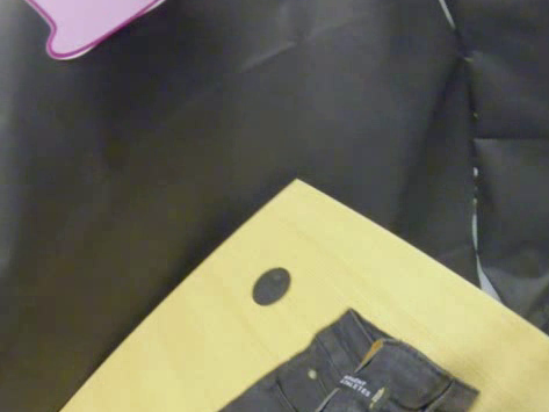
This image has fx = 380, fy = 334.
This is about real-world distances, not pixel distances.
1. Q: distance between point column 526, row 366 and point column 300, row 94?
approx 45.3 centimeters
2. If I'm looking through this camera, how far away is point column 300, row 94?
About 50.2 centimeters from the camera.
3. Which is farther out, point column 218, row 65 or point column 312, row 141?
Point column 312, row 141 sits farther back.
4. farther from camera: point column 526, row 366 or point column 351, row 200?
I'd go with point column 351, row 200.
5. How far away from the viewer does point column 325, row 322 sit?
I'd estimate 34.3 centimeters.
